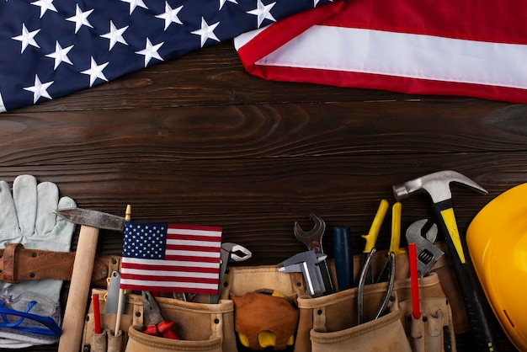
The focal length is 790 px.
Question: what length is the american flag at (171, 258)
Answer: approx. 14.3 cm

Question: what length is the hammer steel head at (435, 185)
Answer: approx. 13.4 cm

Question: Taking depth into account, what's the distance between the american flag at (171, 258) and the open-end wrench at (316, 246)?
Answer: approx. 21.8 cm

